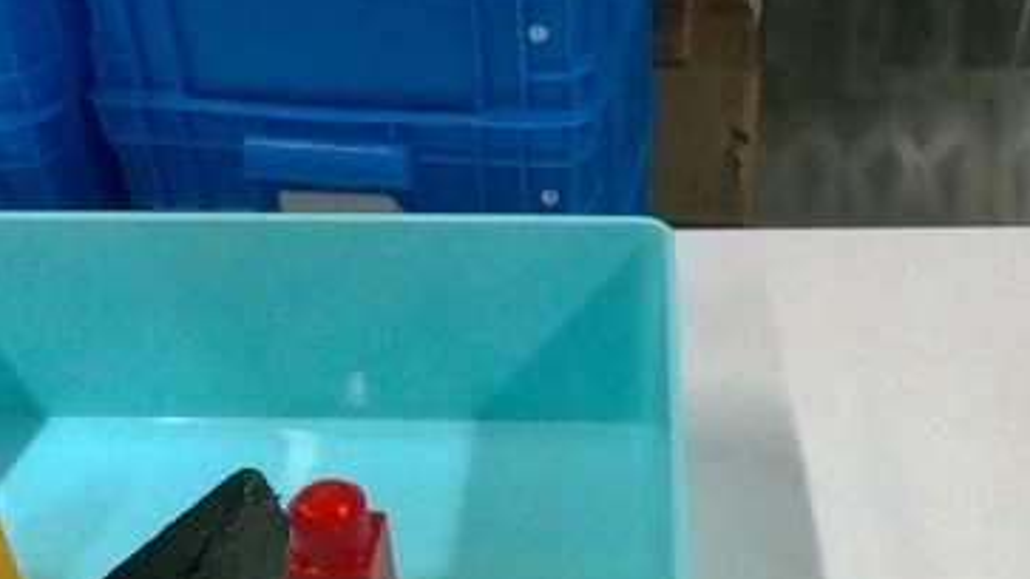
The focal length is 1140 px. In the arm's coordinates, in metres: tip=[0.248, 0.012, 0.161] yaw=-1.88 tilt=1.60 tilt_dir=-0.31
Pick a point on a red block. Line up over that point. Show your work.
Red block: at (339, 569)
Spot straight below the gripper: below the picture
Offset right in the picture ≈ -0.109 m
Offset up in the picture ≈ 0.194 m
Picture right, in the arm's axes = (cos(yaw), sin(yaw)) = (cos(-1.88), sin(-1.88)) = (-0.304, -0.953)
Picture up, in the arm's axes = (-sin(yaw), cos(yaw)) = (0.953, -0.304)
Move = offset right × picture right + offset up × picture up = -0.109 × (-0.304, -0.953) + 0.194 × (0.953, -0.304) = (0.218, 0.045) m
Target = tip + move = (0.248, 0.012) + (0.218, 0.045) = (0.466, 0.057) m
Length of the move = √(0.218² + 0.045²) = 0.223 m
Lined up already (within 0.02 m)? 0.223 ≥ 0.02, so no
